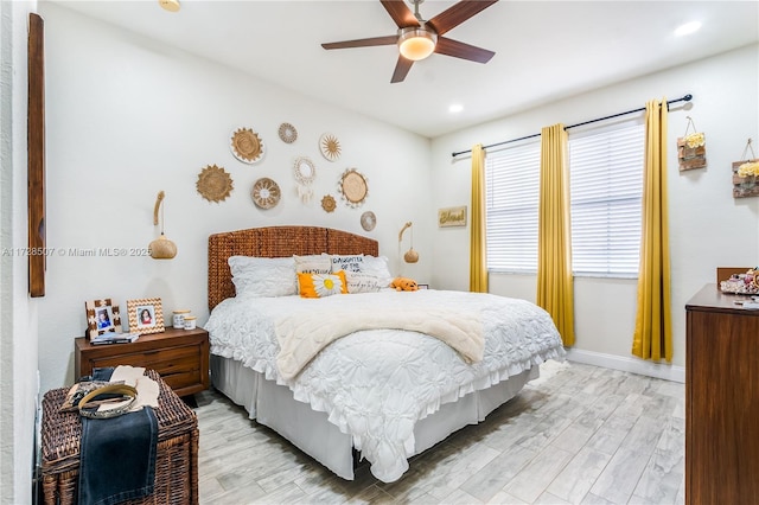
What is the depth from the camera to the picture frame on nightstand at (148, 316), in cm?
271.3
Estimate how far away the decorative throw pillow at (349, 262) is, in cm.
373.1
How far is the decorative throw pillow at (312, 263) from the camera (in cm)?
347.1
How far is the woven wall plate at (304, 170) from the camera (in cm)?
388.4
